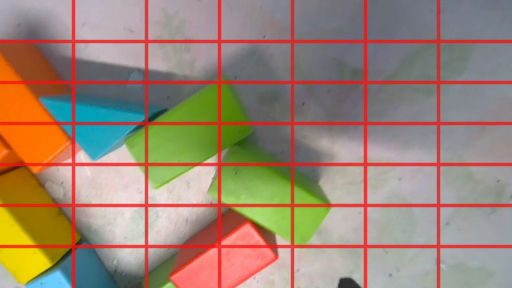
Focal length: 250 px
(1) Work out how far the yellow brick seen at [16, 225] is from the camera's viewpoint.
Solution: 5.8 in
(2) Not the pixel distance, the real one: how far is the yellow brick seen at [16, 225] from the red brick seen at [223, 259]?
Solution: 4.8 in
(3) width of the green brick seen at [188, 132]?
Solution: 1.2 in
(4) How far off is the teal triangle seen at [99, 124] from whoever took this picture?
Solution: 5.1 in
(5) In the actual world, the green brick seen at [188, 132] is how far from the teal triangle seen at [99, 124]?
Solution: 1.8 in
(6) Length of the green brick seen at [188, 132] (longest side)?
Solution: 2.4 in
